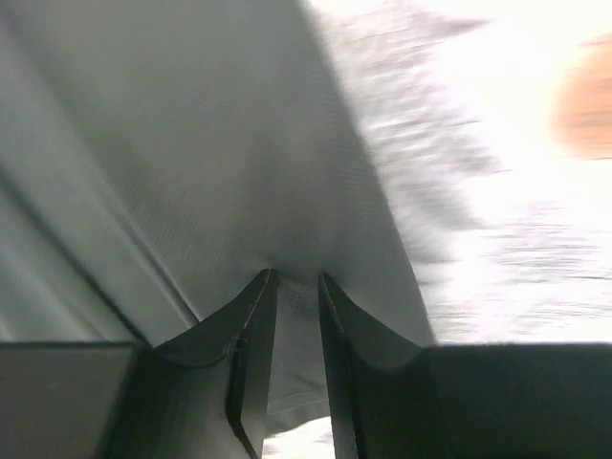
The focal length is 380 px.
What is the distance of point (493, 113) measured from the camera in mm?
117

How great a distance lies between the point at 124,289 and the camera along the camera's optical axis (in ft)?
0.533

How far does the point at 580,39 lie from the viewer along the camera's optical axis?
0.348ft

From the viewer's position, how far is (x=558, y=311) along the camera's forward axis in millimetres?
150

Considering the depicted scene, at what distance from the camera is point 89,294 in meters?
0.166

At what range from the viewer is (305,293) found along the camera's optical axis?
0.510ft

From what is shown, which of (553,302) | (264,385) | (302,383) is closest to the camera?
(264,385)

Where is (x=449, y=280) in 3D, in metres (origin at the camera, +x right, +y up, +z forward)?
(0.060, -0.019, 0.148)

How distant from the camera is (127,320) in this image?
0.171 metres

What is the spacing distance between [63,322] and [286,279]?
11.1 centimetres

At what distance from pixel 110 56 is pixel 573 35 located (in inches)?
5.46

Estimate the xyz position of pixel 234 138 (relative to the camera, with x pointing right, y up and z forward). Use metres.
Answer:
(-0.022, 0.032, 0.127)

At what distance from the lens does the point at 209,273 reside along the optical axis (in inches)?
6.10

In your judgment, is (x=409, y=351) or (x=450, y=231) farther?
(x=450, y=231)

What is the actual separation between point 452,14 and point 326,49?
37 mm

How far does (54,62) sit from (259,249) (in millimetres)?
93

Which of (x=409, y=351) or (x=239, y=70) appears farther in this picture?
(x=239, y=70)

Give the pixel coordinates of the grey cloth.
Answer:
[191, 163]
